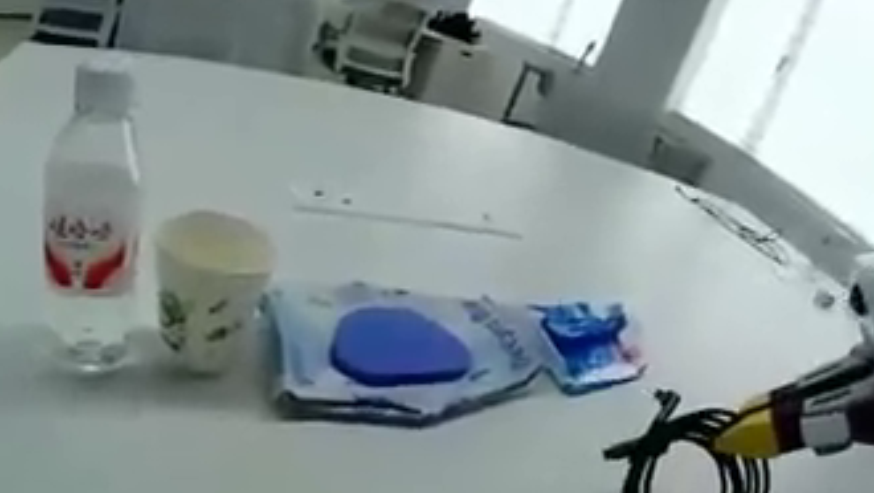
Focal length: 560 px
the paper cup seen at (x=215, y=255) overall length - 9.6 cm
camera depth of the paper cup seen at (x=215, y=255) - 30.5 cm
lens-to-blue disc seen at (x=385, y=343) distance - 39.6 cm
